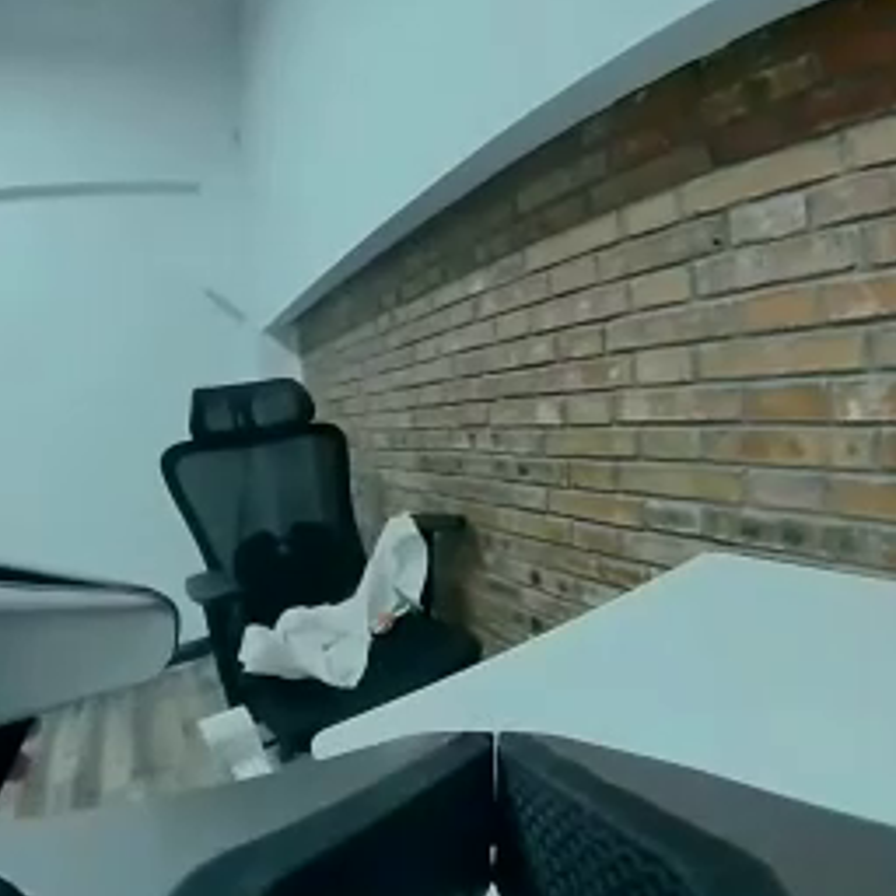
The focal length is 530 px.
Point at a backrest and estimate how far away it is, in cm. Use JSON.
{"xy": [260, 470], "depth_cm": 135.4}
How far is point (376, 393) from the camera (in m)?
1.597
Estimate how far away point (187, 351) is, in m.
2.046
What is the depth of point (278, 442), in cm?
139.8
